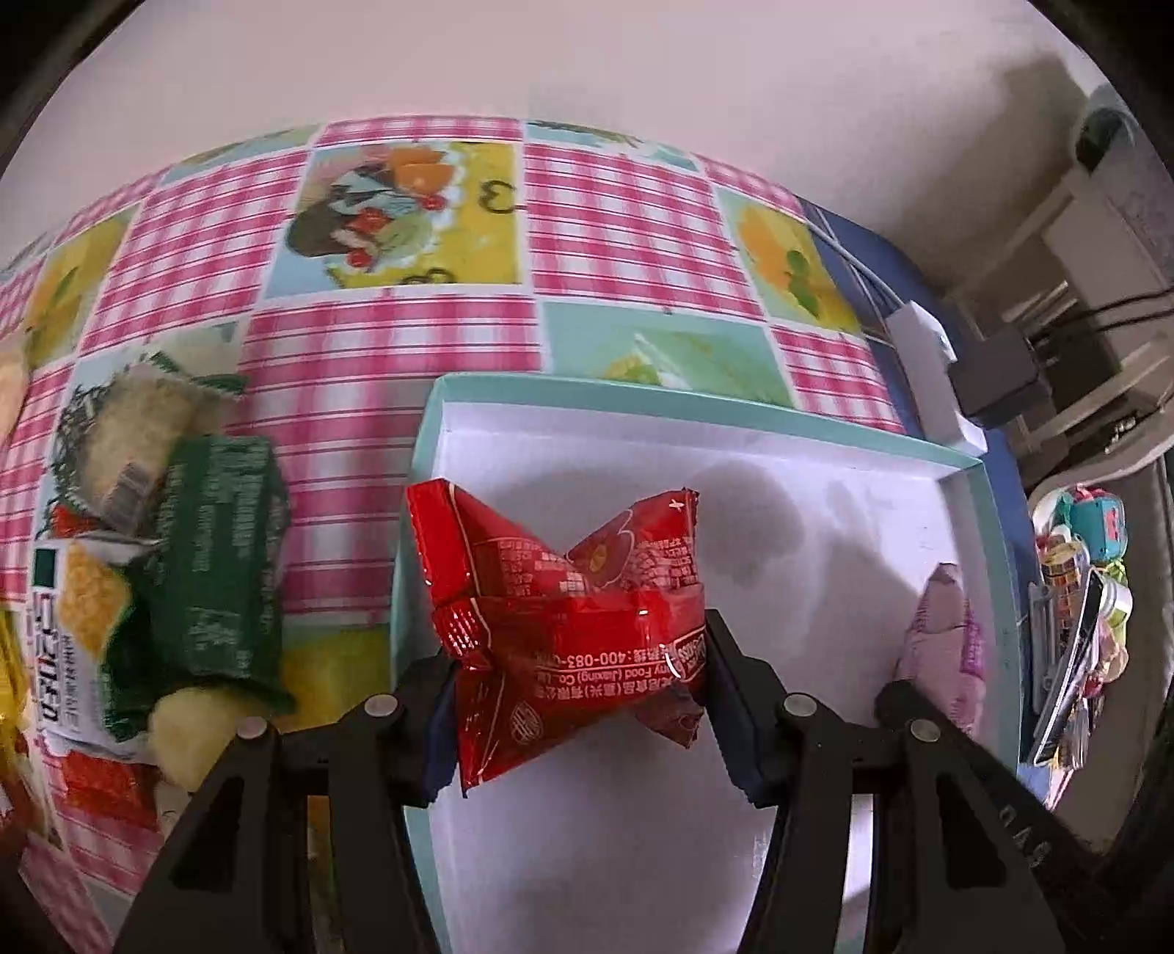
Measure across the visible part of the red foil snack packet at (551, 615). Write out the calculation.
True size ≈ 5.8 cm
Endpoints: (439, 637), (701, 586)
Size in the image = √((701 - 439)² + (637 - 586)²) = 267 px
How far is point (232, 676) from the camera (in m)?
0.09
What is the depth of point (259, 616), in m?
0.10
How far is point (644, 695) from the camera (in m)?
0.08
